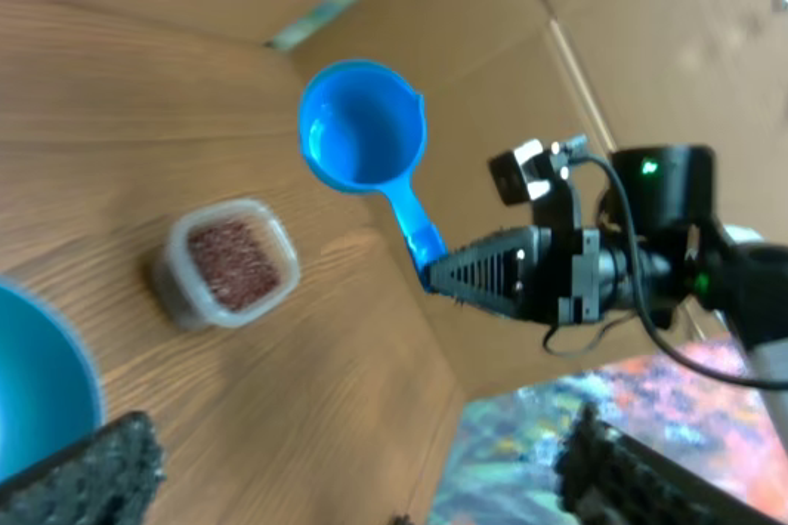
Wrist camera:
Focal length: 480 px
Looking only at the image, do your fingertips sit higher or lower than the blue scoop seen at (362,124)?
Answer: lower
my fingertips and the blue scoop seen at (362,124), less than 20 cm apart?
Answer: no
